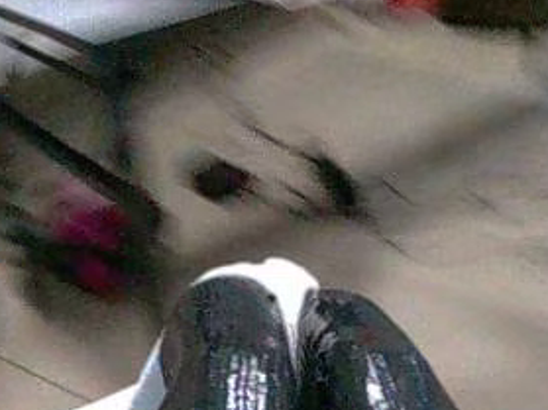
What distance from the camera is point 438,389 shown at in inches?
3.01

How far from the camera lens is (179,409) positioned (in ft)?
0.23

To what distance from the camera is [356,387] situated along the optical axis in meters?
0.07

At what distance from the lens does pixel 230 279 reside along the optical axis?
0.09 m

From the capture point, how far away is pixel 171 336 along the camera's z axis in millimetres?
85

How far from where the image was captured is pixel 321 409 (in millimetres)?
75

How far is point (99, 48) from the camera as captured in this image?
2.374ft

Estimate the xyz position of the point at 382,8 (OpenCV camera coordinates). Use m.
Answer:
(0.108, -0.197, 0.816)

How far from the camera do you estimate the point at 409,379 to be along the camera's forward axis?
0.244 ft

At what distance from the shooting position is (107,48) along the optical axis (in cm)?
72.2
